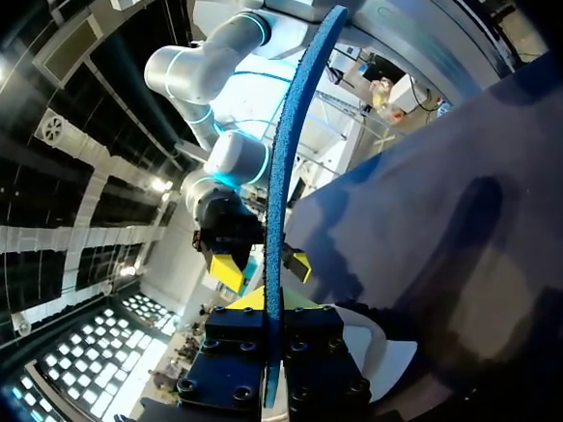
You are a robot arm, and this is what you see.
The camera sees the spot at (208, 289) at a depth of 635 centimetres.
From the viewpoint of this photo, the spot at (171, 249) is 647 centimetres away.
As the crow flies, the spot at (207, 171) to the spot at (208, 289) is 697 centimetres.
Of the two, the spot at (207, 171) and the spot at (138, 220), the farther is the spot at (138, 220).
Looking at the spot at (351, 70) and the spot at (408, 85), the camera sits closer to the spot at (408, 85).
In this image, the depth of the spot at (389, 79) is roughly 170 centimetres.
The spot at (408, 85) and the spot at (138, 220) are 821 centimetres apart.
